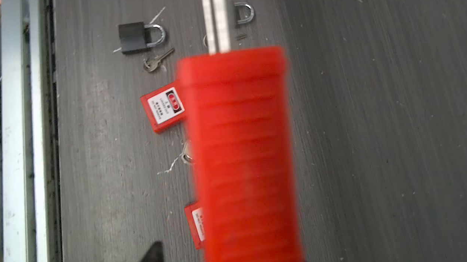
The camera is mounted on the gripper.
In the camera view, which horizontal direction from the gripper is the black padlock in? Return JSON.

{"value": "left"}

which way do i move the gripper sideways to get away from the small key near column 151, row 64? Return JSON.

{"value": "right"}

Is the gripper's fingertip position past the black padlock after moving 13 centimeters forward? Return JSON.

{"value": false}

